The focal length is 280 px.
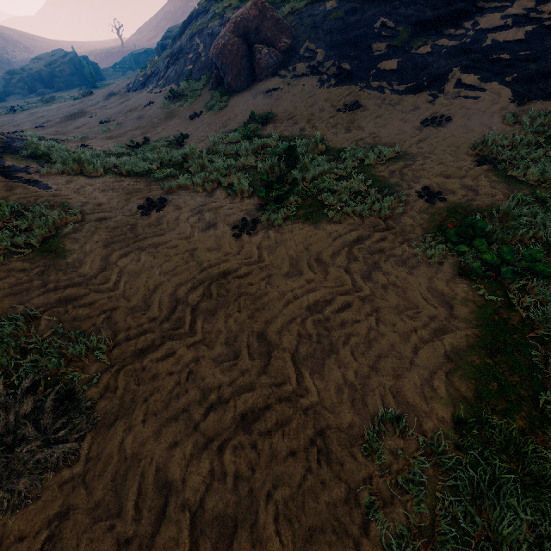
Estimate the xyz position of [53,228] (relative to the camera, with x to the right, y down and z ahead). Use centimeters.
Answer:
(-360, -76, 447)

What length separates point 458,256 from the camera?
3.42m

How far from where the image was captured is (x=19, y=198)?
5.14 m

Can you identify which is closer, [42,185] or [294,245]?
[294,245]

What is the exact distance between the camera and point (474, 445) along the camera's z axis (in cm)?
189

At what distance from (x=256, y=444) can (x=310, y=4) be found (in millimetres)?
17539

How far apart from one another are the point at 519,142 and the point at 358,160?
3.02 metres

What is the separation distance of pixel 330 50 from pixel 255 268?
1111cm

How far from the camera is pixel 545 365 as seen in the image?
2328 millimetres

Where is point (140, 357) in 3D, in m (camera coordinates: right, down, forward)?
(-1.44, 0.88, 2.94)

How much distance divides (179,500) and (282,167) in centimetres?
577

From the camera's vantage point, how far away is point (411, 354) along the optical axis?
2564mm

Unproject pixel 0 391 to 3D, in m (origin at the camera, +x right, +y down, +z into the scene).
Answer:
(-2.46, 1.04, 2.47)

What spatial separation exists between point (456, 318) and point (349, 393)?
1394 millimetres

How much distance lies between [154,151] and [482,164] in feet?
28.6

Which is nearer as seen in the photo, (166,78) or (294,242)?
(294,242)

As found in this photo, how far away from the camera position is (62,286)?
365cm

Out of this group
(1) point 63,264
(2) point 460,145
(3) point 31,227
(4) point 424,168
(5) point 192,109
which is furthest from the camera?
(5) point 192,109

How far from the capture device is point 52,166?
641 centimetres

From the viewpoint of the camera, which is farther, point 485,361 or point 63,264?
point 63,264

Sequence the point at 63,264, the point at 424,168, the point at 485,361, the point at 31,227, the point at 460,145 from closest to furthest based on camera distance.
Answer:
the point at 485,361
the point at 63,264
the point at 31,227
the point at 424,168
the point at 460,145

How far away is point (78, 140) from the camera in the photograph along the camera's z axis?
1099cm

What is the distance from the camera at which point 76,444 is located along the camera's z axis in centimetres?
230
